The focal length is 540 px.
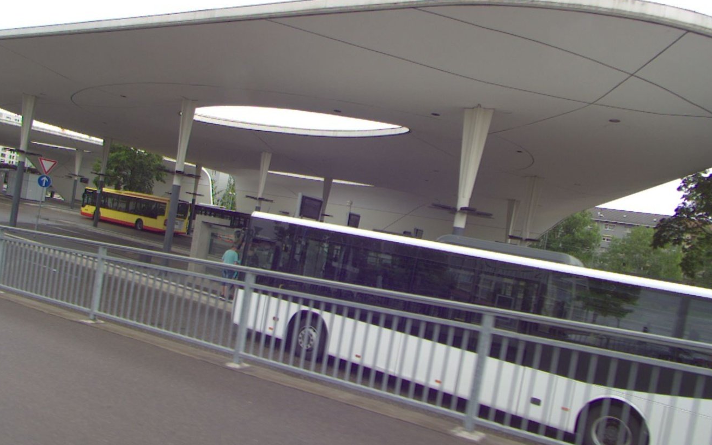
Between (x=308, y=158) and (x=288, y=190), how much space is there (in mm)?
25690

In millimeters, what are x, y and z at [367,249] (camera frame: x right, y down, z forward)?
(241, 559, 11659)

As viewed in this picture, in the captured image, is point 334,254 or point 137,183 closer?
point 334,254

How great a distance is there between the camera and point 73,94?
23.8 metres

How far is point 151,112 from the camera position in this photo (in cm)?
2687

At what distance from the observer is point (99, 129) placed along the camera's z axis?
35520 mm

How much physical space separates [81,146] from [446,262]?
2194 inches

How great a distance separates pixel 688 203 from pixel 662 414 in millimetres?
14532

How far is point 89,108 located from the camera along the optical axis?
2719 centimetres

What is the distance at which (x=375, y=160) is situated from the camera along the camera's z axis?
28.2m

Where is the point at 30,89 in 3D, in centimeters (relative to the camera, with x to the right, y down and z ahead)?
(-1475, -581, 2433)

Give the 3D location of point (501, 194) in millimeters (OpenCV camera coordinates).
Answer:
(8631, -1583, 32429)

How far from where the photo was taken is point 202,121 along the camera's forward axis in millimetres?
29354

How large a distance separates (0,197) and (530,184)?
58262 mm

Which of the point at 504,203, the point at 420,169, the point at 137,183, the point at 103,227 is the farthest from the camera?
the point at 137,183

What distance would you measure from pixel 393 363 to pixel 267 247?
4.25m

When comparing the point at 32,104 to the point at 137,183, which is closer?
the point at 32,104

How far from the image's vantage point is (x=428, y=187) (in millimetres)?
35200

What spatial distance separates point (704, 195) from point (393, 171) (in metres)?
15.4

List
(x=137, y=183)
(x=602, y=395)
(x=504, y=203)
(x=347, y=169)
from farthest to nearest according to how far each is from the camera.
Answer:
(x=137, y=183) > (x=504, y=203) > (x=347, y=169) > (x=602, y=395)

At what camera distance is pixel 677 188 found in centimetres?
2277

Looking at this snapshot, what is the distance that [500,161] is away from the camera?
2208cm

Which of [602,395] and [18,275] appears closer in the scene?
[18,275]
